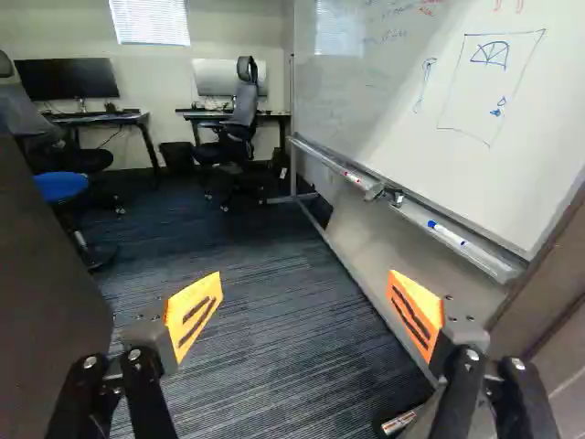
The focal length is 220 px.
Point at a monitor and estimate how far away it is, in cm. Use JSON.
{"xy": [66, 79], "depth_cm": 205.7}
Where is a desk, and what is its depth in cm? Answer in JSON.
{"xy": [91, 118], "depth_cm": 211.8}
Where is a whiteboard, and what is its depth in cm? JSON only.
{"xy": [439, 101], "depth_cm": 62.5}
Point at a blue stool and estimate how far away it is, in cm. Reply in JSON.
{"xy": [60, 187], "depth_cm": 111.7}
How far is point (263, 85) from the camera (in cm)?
273.0
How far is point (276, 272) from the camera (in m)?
1.418
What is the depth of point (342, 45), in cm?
102.5
